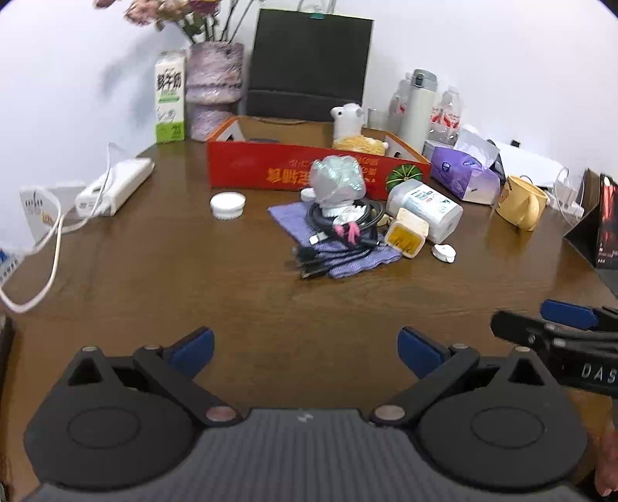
Query: Give me the range from the camera to the yellow charger cube at <407, 236>. I need it in centimetres.
Result: Approximately 28.5 cm.
Query: What is the depth value of the white power strip at <115, 187> in centimetres?
Result: 30.9 cm.
Query: Out of the yellow mug at <519, 203> and the milk carton at <168, 98>, which is closer in?
Result: The yellow mug is closest.
Query: I wonder if the white lid at <228, 203> is further away from the camera than the purple cloth at <340, 256>. Yes or no?
Result: Yes.
Query: Depth reading at the small white earbud case at <443, 253> in centimetres?
Result: About 30.0 cm from the camera.
